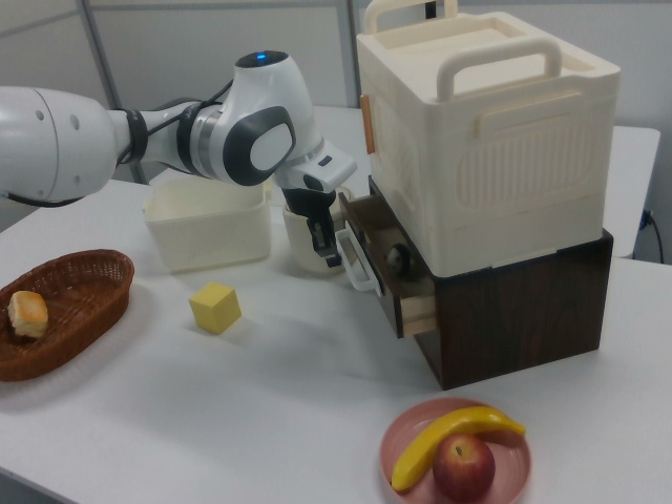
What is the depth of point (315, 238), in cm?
97.2
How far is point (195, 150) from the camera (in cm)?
78.6
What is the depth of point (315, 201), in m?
0.91
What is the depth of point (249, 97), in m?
0.77
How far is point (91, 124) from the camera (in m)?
0.60
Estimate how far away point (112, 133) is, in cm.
62.7
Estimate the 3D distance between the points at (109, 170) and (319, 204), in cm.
34.5
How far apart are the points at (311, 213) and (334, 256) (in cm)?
11.0
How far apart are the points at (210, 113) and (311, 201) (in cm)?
19.5
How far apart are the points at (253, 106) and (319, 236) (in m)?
0.23
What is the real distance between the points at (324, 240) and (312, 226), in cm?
2.8
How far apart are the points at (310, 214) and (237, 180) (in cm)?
16.6
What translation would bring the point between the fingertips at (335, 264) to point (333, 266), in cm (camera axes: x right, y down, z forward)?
-0.3, 0.3, -1.4
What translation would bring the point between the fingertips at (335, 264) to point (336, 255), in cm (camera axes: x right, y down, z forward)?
0.2, -1.4, -1.9
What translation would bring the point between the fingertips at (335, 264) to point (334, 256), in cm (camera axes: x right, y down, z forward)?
-0.2, -1.2, -2.8
